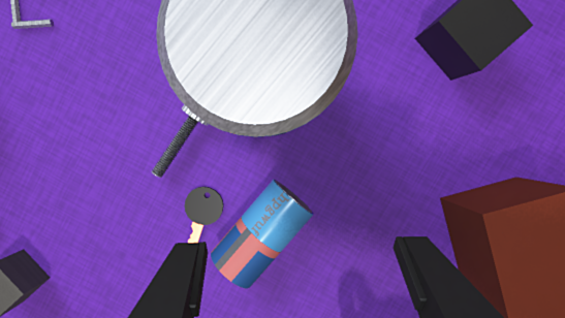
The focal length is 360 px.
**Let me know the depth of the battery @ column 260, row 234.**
21.0 centimetres

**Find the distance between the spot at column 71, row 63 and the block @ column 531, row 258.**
29.4 centimetres

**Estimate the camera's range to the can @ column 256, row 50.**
11.6 centimetres

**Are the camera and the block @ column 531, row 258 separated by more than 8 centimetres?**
yes

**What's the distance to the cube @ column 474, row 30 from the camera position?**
20.1 centimetres

